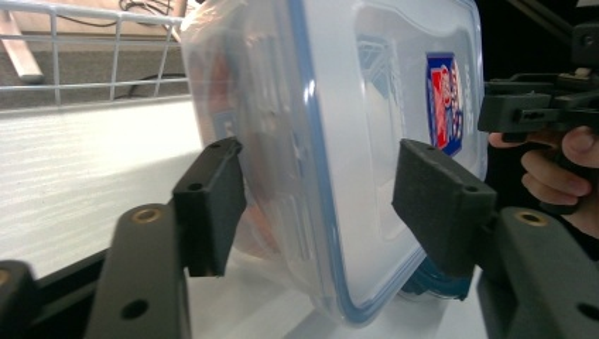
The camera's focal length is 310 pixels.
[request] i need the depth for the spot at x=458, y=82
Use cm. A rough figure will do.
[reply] 21 cm.
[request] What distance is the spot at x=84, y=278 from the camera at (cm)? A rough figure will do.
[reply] 7 cm.
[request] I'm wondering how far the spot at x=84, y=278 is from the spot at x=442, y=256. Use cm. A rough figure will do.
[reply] 9 cm.
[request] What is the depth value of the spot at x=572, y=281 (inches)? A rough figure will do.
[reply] 2 in.
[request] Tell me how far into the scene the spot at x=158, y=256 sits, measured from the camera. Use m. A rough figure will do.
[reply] 0.06 m.
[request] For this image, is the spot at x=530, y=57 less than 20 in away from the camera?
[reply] No.
